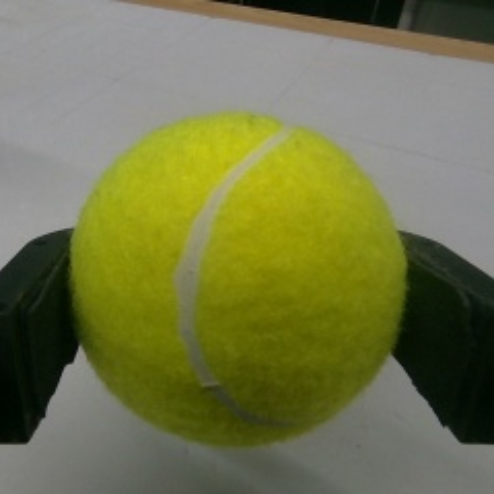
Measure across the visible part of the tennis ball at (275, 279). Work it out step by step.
Physical size ≈ 4.9 cm
Opposite edges: (71, 279), (404, 279)
Size in the image = 404 - 71 = 333 px
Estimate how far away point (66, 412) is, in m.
0.154
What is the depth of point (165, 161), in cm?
6.1
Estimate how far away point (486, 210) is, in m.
0.220
